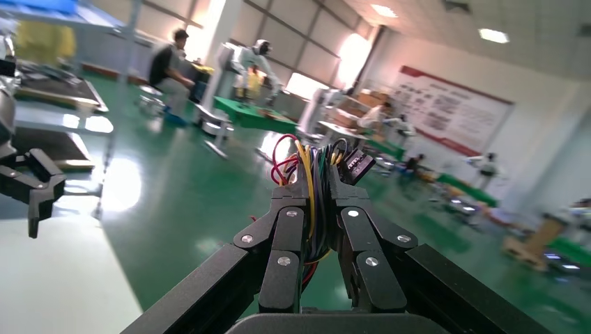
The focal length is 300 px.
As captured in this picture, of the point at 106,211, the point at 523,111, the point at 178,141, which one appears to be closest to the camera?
the point at 106,211

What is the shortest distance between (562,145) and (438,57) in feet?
9.426

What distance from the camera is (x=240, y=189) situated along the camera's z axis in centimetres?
315.2

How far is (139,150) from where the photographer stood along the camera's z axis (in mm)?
3133

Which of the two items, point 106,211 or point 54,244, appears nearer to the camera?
point 54,244

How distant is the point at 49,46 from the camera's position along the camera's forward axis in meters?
2.391

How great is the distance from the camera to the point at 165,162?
309.7 centimetres

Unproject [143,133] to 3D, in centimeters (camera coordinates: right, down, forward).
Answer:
(-182.1, -43.3, 358.5)

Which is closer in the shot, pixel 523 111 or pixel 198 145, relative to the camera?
pixel 198 145

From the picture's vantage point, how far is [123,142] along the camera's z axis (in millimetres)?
3178

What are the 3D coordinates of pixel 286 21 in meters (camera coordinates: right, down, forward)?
(-0.238, -3.049, 6.177)

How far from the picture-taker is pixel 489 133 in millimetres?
5749

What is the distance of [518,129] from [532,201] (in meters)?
1.299

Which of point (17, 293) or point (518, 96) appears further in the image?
point (518, 96)

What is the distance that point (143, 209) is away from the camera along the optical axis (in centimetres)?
226.6

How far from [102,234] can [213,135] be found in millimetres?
3612

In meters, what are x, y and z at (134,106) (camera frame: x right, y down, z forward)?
(-2.376, -0.926, 4.392)

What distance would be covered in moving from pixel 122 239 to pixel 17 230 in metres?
1.117

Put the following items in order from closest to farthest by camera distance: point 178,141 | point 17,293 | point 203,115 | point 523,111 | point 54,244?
point 17,293, point 54,244, point 178,141, point 203,115, point 523,111

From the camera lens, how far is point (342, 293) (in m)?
2.226

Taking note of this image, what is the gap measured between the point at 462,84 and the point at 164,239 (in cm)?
630.7

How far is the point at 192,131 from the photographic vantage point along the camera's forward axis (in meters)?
4.296

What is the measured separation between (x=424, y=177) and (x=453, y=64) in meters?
2.444
